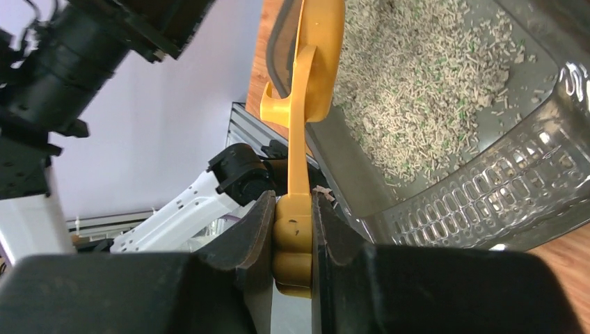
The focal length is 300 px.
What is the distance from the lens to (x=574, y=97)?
0.576 feet

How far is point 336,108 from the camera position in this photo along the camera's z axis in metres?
0.434

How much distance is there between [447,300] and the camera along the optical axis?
3.1 cm

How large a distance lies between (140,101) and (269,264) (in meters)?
0.619

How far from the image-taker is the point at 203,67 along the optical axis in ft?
2.145

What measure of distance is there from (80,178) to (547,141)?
75.3 centimetres

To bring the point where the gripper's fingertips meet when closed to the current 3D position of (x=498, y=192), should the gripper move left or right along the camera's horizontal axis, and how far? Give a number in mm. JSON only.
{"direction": "right", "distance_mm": 152}

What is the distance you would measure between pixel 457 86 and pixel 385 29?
12.3cm

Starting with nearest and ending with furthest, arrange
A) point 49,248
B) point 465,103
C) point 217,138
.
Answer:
point 465,103, point 49,248, point 217,138

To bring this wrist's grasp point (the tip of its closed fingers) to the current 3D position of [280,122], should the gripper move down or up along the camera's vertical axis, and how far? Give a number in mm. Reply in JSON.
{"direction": "up", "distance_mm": 44}

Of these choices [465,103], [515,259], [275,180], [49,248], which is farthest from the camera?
[275,180]

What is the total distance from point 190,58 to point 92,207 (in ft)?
1.311

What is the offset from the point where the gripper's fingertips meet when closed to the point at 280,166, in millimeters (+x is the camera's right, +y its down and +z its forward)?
(-19, -15, 340)

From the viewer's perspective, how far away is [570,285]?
0.032 meters

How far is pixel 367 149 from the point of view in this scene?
39.6 cm

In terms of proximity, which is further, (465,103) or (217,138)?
(217,138)

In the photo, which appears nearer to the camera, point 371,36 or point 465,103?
point 465,103

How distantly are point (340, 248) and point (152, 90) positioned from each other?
64.4 centimetres

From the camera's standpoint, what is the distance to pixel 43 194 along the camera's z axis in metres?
0.298

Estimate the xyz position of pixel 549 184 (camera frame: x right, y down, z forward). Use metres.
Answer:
(0.168, 0.012, 0.192)

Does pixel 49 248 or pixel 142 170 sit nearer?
pixel 49 248

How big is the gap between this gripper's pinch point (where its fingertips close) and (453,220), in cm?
16.7

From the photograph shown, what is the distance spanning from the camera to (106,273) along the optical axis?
3.4 centimetres

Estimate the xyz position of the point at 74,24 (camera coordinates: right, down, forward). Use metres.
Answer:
(-0.177, -0.114, 0.239)

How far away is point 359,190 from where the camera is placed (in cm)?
37.0

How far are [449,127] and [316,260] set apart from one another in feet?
0.888

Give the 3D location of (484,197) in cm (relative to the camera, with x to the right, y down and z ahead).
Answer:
(14.6, 2.5, 22.5)
